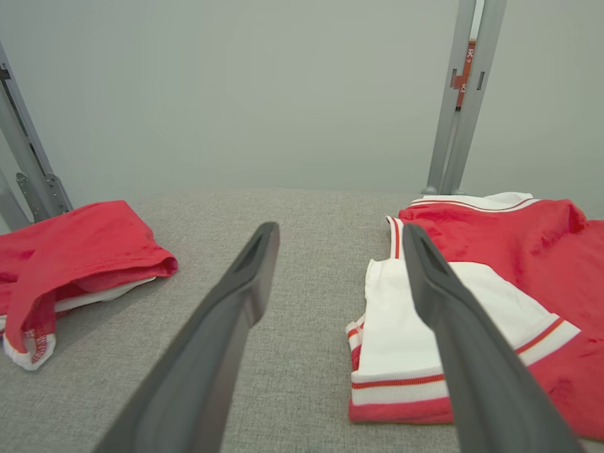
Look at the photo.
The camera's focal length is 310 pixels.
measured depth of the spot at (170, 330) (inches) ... 9.5
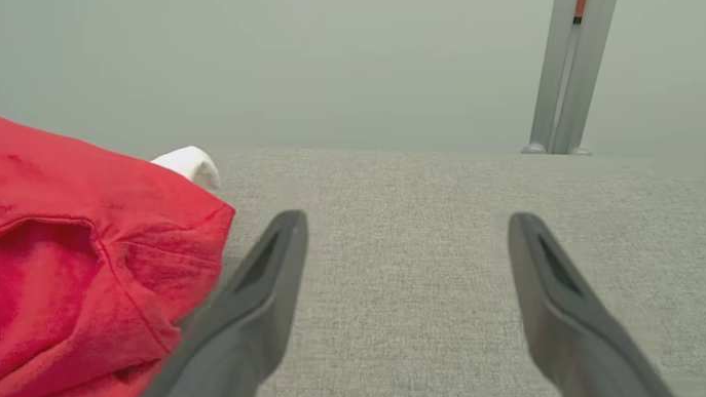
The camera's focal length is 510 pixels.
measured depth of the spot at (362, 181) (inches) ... 15.6
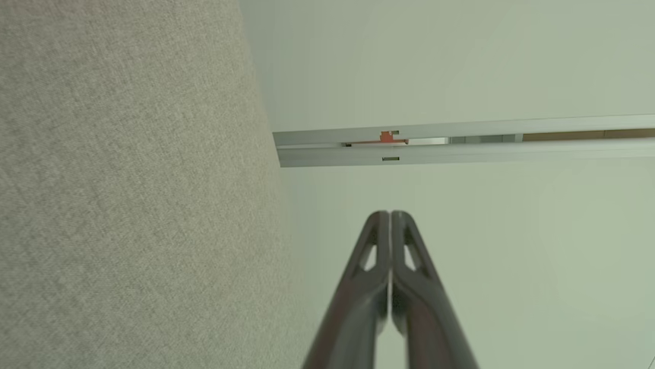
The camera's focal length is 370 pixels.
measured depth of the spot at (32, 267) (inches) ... 6.2
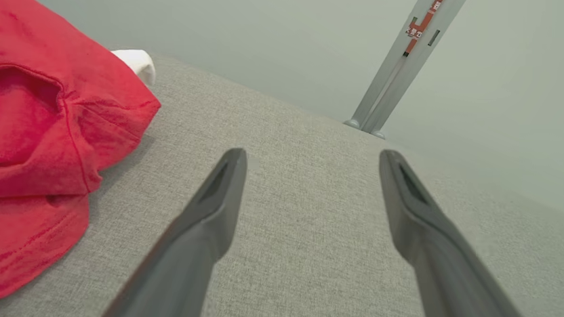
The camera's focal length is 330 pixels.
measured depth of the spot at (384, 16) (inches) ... 25.2
